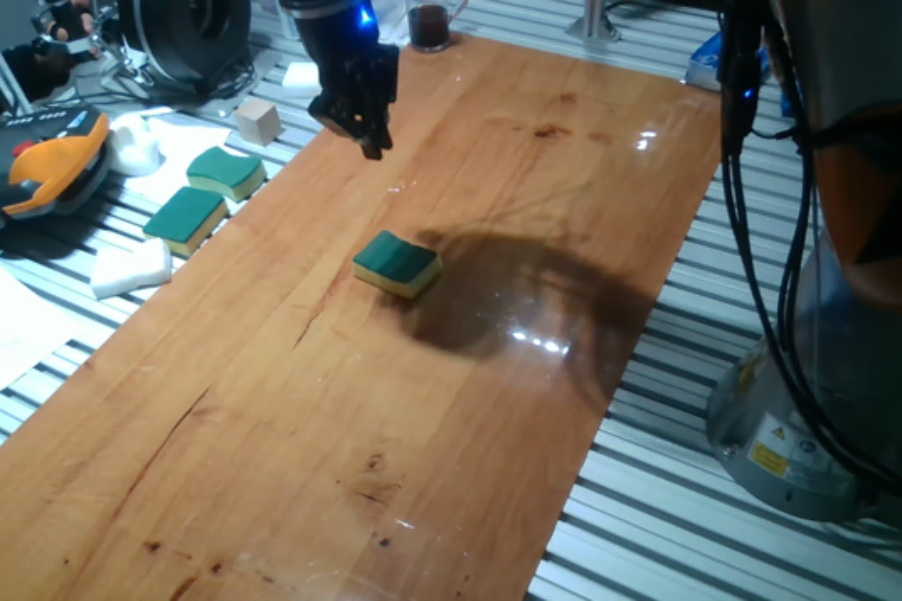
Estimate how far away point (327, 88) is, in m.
0.748
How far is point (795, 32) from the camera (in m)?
0.497
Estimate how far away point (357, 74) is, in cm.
75.6
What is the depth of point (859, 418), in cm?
66.3
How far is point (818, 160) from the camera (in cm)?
50.8
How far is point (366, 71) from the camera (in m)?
0.778
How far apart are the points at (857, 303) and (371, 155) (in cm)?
50.0
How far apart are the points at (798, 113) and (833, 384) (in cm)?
25.4
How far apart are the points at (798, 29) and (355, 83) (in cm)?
42.2
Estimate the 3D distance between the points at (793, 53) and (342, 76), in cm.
42.0
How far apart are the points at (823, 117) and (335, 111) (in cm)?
44.6
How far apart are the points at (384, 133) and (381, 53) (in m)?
0.085
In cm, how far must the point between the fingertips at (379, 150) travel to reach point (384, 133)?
1.9
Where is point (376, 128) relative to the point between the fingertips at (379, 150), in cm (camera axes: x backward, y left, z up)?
0.3, 0.3, 2.3
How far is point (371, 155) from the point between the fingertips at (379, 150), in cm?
2.5
